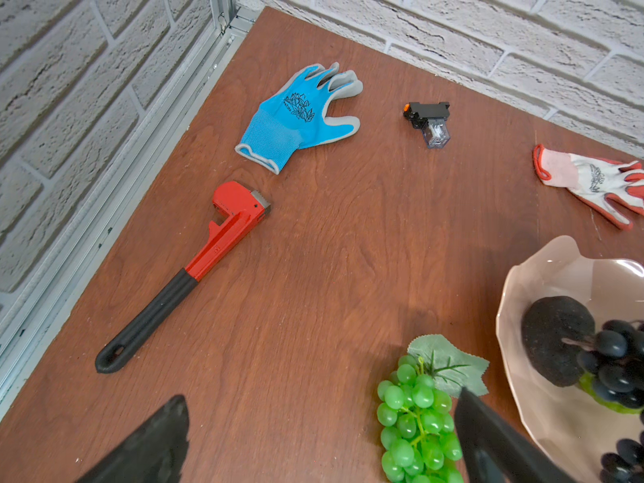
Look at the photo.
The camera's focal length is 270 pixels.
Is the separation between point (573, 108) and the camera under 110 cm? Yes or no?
yes
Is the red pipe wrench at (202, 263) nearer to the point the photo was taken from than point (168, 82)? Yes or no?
yes
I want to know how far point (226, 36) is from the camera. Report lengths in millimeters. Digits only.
485
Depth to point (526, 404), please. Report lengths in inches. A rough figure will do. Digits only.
11
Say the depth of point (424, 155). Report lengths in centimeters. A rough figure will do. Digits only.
42
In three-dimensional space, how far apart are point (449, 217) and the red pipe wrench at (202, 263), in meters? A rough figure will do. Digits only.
0.33
